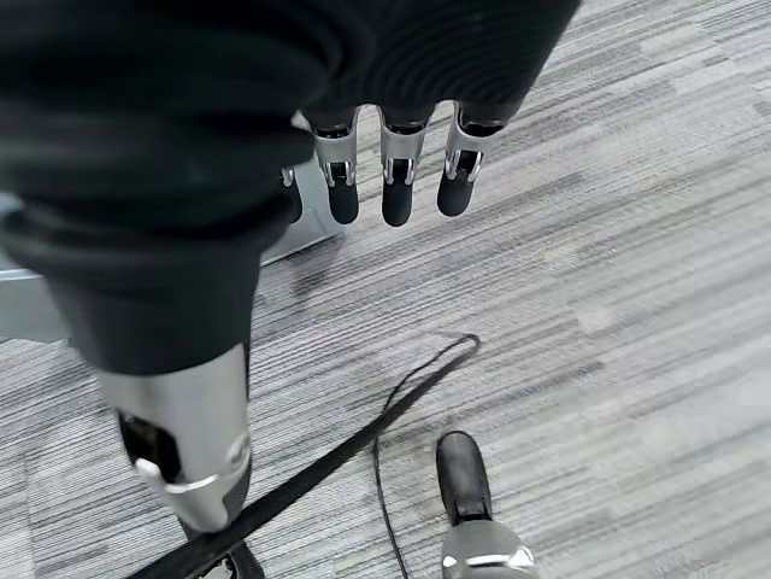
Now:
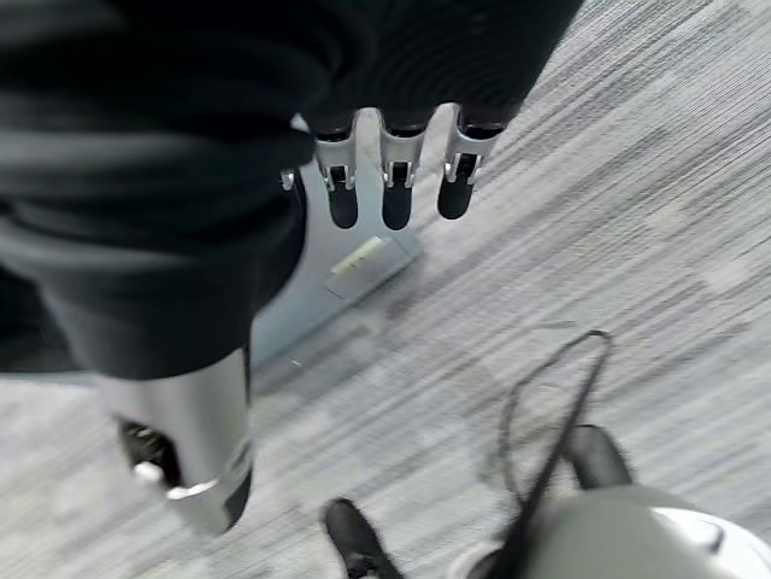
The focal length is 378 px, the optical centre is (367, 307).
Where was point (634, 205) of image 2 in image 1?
[538, 238]
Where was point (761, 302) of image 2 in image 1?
[618, 347]
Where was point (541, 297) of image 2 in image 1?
[443, 305]
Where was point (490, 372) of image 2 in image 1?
[382, 368]
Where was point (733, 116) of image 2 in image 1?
[636, 180]
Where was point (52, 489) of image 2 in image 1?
out of view
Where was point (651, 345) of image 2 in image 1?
[524, 368]
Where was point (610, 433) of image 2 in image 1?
[474, 441]
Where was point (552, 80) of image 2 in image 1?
hidden
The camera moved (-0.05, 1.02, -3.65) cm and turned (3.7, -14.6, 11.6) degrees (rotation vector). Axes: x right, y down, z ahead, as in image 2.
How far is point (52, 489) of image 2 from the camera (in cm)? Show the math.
Same point in image 1: out of view, so can't triangulate
Depth by eye: about 97.3 cm
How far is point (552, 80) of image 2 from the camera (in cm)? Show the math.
Same point in image 1: hidden, so can't triangulate
Depth by eye: about 65.1 cm
